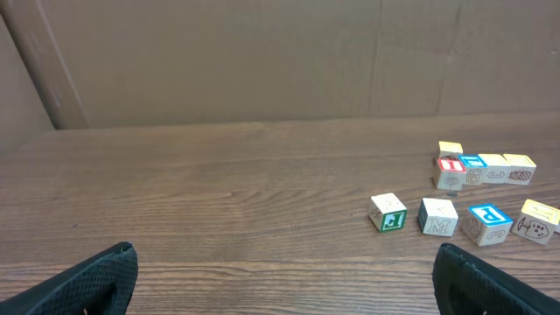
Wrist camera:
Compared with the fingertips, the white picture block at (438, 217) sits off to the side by 16.7 cm to the right.
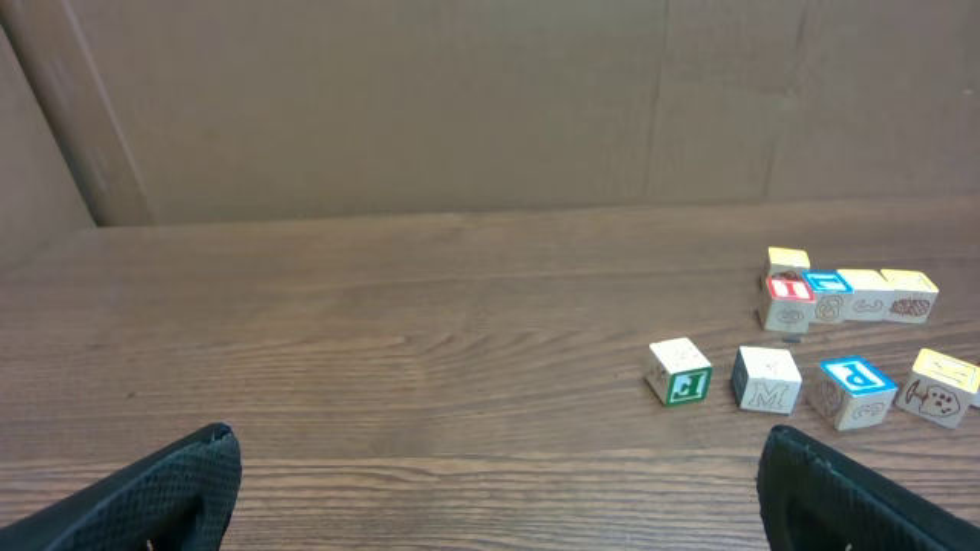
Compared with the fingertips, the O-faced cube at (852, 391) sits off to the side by 21.0 cm to the right.
